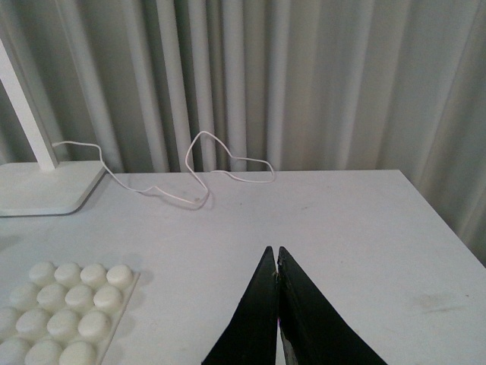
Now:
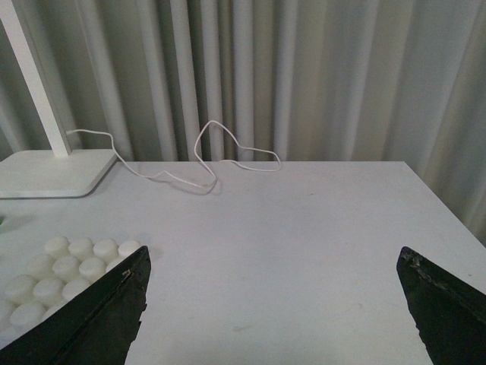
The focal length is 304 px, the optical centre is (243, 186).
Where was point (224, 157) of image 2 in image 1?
[216, 166]
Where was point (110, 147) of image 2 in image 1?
[98, 158]
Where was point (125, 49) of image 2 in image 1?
[111, 57]
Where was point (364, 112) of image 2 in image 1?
[358, 119]
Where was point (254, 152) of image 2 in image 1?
[246, 162]
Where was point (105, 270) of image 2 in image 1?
[92, 299]
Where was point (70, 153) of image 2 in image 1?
[56, 166]
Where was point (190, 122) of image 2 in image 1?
[180, 131]
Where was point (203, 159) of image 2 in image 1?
[195, 169]
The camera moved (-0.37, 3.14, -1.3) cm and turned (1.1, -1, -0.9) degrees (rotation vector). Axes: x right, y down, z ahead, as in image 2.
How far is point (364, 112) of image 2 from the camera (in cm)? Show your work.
In image 1: (358, 119)
Lens distortion: small
Corrected for the turn = (358, 119) rotated by (-1.1, 1, 0.9) degrees = (365, 127)
Shift in y = 127 - 112 = 15 px
Pixels from centre = 127 - 186 = -59 px
Depth = (focal length · move down - pixels from centre · move ahead) / shift = (304 · 3.14 - (-59) · (-1.3)) / 15 = (954.56 - 76.7) / 15 = 877.86 / 15 = 58.5 cm
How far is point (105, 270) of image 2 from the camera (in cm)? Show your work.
In image 1: (92, 299)
Lens distortion: small
Corrected for the turn = (92, 299) rotated by (-1.1, 1, 0.9) degrees = (96, 302)
Shift in y = 302 - 270 = 32 px
Pixels from centre = 302 - 186 = 116 px
Depth = (focal length · move down - pixels from centre · move ahead) / shift = (304 · 3.14 - 116 · (-1.3)) / 32 = (954.56 - (-150.8)) / 32 = 1105.36 / 32 = 34.5 cm
